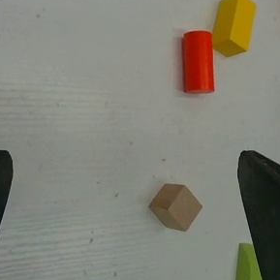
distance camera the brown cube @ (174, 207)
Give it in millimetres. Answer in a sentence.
In this image, the depth of the brown cube @ (174, 207) is roughly 277 millimetres.
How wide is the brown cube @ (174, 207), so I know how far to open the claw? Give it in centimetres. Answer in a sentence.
In reality, the brown cube @ (174, 207) is 3.3 centimetres wide.
